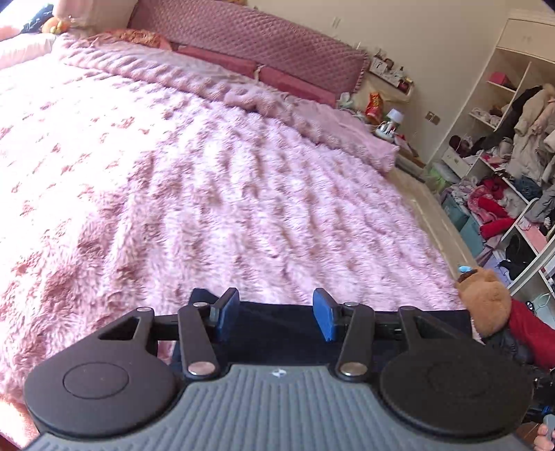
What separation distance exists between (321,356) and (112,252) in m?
0.265

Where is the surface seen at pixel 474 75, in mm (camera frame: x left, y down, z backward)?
(-2004, -1587, -1694)

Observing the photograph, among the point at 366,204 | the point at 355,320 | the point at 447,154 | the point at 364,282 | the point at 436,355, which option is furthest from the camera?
the point at 447,154

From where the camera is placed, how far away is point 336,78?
1.737m

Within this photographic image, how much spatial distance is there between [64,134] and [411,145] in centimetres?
273.2

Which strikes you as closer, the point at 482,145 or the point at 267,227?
the point at 267,227

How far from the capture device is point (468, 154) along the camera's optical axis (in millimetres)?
2018

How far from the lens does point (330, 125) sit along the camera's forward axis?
38.48 inches

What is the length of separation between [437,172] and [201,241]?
8.819 ft

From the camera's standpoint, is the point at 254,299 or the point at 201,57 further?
the point at 201,57

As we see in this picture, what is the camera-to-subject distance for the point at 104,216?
0.288m

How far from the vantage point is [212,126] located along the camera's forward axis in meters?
0.602

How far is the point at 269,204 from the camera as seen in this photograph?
0.441 meters

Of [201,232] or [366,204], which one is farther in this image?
[366,204]

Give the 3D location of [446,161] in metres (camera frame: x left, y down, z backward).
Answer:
(-1.775, -0.738, -2.239)

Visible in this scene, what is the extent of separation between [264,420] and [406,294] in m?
0.407

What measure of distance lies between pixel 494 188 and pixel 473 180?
31.4cm

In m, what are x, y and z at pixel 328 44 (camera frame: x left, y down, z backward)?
(-0.392, -1.450, -1.606)

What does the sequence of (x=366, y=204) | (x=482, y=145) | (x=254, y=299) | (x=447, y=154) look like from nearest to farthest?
(x=254, y=299) < (x=366, y=204) < (x=482, y=145) < (x=447, y=154)

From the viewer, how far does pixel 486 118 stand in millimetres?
1785

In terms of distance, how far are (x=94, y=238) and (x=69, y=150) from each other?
0.230m

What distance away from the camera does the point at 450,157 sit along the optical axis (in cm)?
218.5

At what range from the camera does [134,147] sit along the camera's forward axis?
1.374 ft
